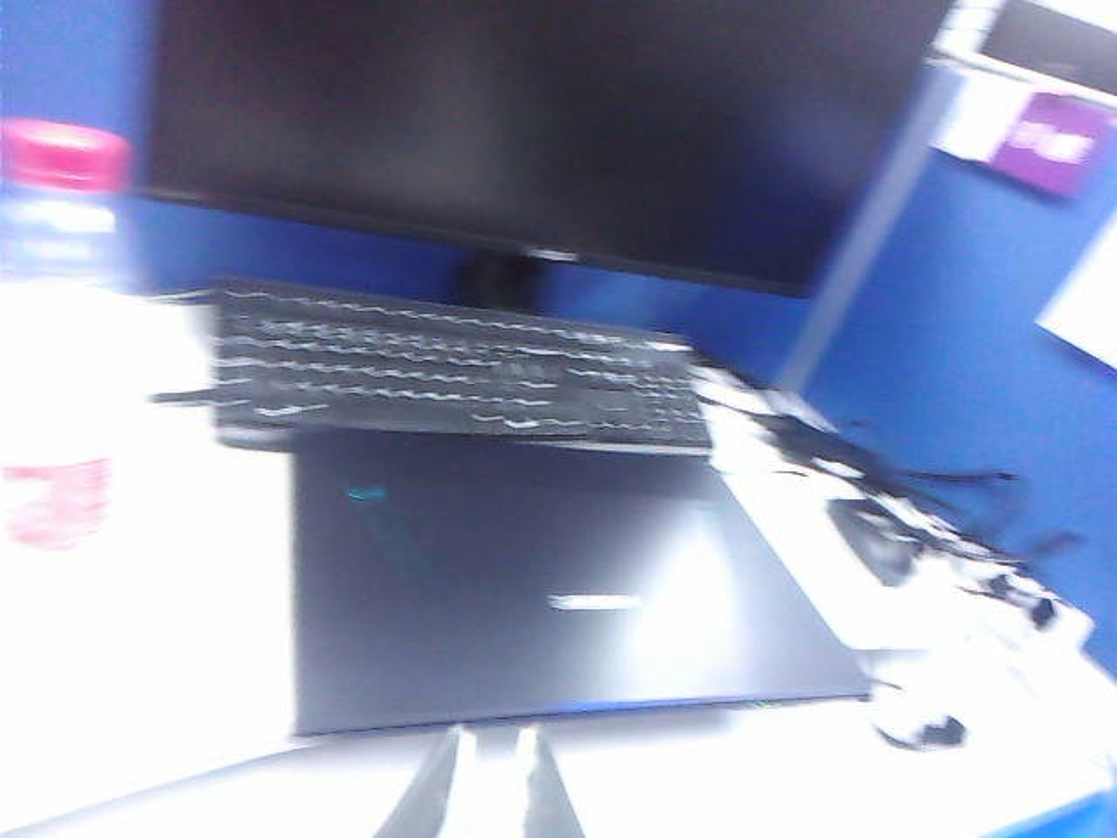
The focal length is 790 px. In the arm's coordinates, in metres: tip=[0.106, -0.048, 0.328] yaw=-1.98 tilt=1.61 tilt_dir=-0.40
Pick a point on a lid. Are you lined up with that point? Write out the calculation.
Lid: at (543, 578)
Going straight down, the gripper lands: below the image
Gap right in the image ~ 0.047 m
Gap up in the image ~ 0.324 m
Image right, in the arm's axes = (cos(yaw), sin(yaw)) = (cos(-1.98), sin(-1.98)) = (-0.398, -0.917)
Image up, in the arm's axes = (-sin(yaw), cos(yaw)) = (0.917, -0.398)
Move = gap right * image right + gap up * image up = 0.047 * (-0.398, -0.917) + 0.324 * (0.917, -0.398) = (0.278, -0.172) m
New position = tip + move = (0.106, -0.048) + (0.278, -0.172) = (0.384, -0.220) m
Length of the move = sqrt(0.278**2 + (-0.172)**2) = 0.327 m
Lined up (within 0.02 m)? 0.327 >= 0.02, so no
